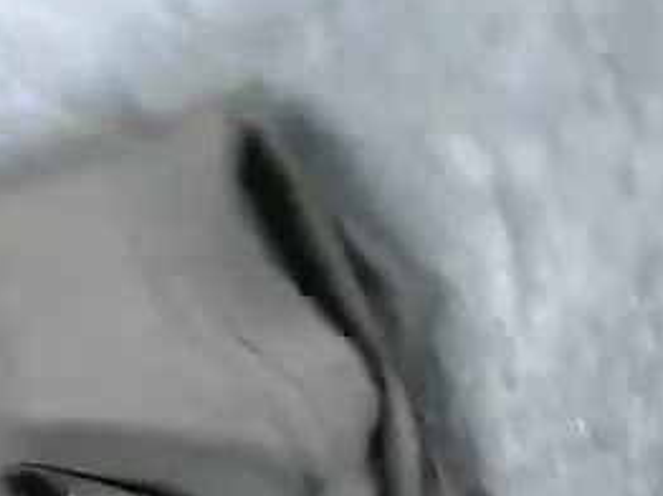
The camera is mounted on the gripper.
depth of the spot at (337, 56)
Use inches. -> It's 7.8 in away.
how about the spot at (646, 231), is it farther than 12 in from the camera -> no
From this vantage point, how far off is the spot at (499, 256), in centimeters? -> The spot at (499, 256) sits about 20.8 cm away.
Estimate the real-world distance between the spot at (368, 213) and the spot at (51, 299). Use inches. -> It's about 2.2 in.
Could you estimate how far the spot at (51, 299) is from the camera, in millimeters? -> Close to 195 mm.
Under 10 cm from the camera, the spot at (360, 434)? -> no
